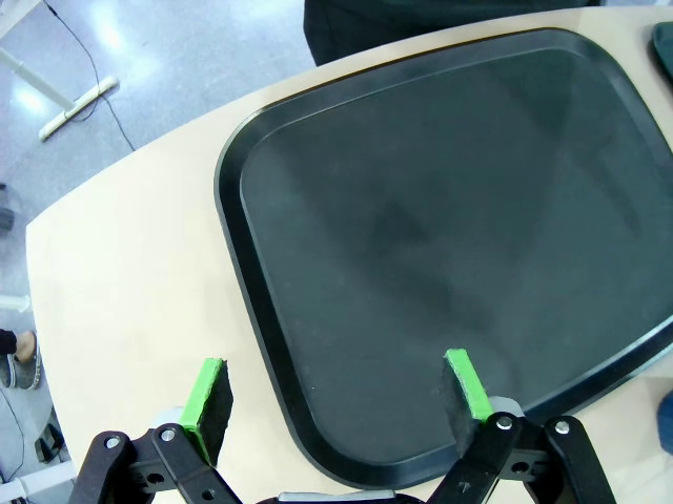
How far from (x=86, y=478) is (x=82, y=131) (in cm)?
177.4

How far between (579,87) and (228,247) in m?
0.292

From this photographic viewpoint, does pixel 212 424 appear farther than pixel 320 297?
No

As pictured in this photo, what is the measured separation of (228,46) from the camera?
1.323 meters

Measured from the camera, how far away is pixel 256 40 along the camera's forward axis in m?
1.311

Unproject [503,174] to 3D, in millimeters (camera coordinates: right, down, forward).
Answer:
(111, -56, 233)

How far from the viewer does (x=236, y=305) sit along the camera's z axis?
0.792ft

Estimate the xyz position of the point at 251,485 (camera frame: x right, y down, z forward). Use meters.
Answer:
(-0.056, 0.152, 0.218)

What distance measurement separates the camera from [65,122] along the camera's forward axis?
1.381 m

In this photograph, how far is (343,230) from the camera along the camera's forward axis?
0.238m

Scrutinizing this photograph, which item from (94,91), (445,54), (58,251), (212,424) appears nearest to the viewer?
(212,424)

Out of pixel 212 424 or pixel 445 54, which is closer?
pixel 212 424

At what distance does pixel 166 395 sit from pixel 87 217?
0.159m

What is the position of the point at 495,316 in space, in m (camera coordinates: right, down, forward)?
(0.098, 0.036, 0.219)

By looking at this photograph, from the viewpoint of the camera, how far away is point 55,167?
134.3 cm

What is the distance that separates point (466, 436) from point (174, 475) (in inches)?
3.30

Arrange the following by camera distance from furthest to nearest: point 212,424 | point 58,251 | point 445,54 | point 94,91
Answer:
point 94,91
point 58,251
point 445,54
point 212,424

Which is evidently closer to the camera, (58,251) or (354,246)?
(354,246)

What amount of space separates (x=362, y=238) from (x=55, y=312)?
258mm

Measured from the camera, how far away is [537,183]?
0.230m

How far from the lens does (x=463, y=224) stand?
0.757ft

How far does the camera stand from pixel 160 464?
8.1 cm

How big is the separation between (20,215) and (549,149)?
196.5 cm
